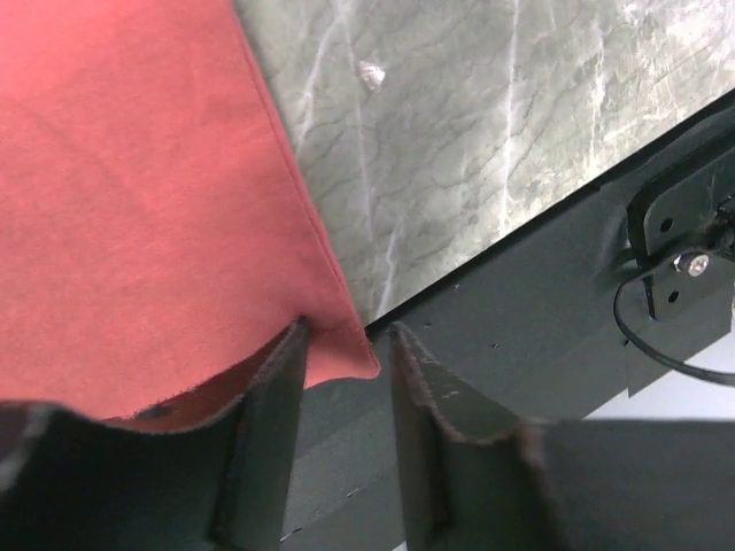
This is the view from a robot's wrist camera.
distant one of the spot at pixel (644, 207), the spot at pixel (486, 103):
the spot at pixel (644, 207)
depth at the spot at pixel (561, 130):
154 mm
nearer of the spot at pixel (272, 218) and the spot at pixel (577, 264):
the spot at pixel (272, 218)
